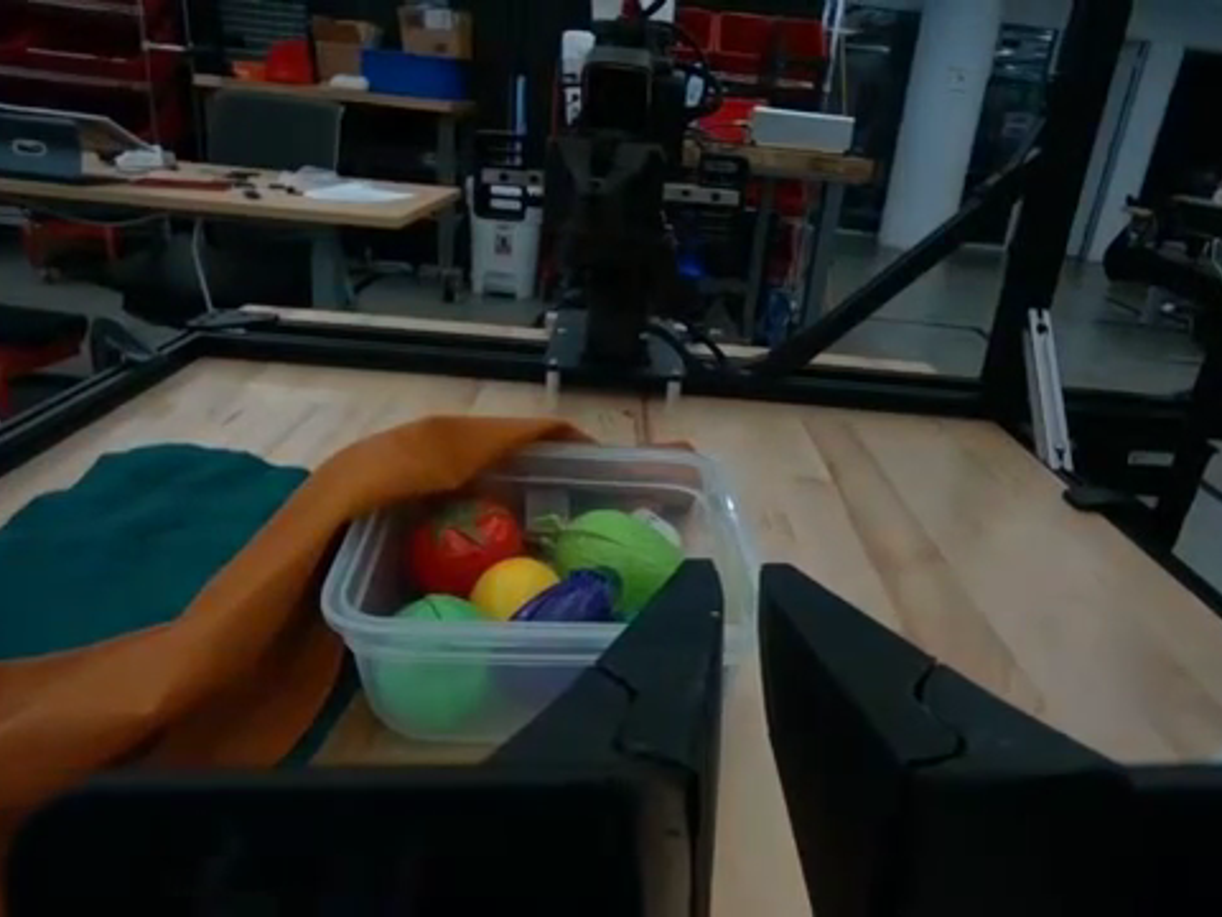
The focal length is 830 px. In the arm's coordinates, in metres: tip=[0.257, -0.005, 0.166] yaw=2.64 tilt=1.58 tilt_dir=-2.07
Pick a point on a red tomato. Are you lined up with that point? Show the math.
Red tomato: at (469, 536)
Where the gripper would land if lowered vertically: below the image
Gap right in the image ~ -0.089 m
Gap up in the image ~ 0.254 m
Image right, in the arm's axes = (cos(yaw), sin(yaw)) = (cos(2.64), sin(2.64)) = (-0.877, 0.481)
Image up, in the arm's axes = (-sin(yaw), cos(yaw)) = (-0.481, -0.877)
Move = gap right * image right + gap up * image up = -0.089 * (-0.877, 0.481) + 0.254 * (-0.481, -0.877) = (-0.044, -0.266) m
Target = tip + move = (0.257, -0.005) + (-0.044, -0.266) = (0.213, -0.271) m
Length of the move = sqrt((-0.044)**2 + (-0.266)**2) = 0.270 m
Lined up (within 0.02 m)? 0.270 >= 0.02, so no
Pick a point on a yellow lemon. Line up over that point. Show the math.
Yellow lemon: at (520, 576)
Where the gripper would land if lowered vertically: below the image
Gap right in the image ~ -0.060 m
Gap up in the image ~ 0.228 m
Image right, in the arm's axes = (cos(yaw), sin(yaw)) = (cos(2.64), sin(2.64)) = (-0.877, 0.481)
Image up, in the arm's axes = (-sin(yaw), cos(yaw)) = (-0.481, -0.877)
Move = gap right * image right + gap up * image up = -0.060 * (-0.877, 0.481) + 0.228 * (-0.481, -0.877) = (-0.057, -0.229) m
Target = tip + move = (0.257, -0.005) + (-0.057, -0.229) = (0.200, -0.234) m
Length of the move = sqrt((-0.057)**2 + (-0.229)**2) = 0.236 m
Lined up to begin with (within 0.02 m)? 0.236 >= 0.02, so no
